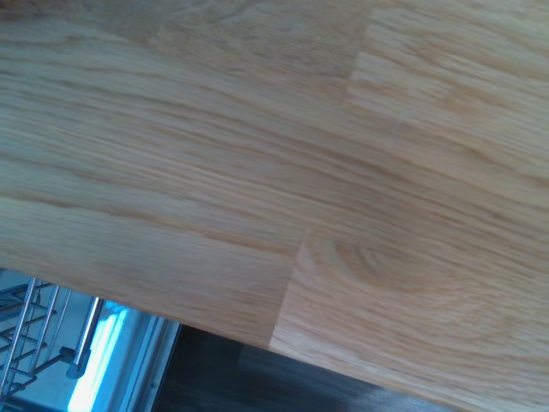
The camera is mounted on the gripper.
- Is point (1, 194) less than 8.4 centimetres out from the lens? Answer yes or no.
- no
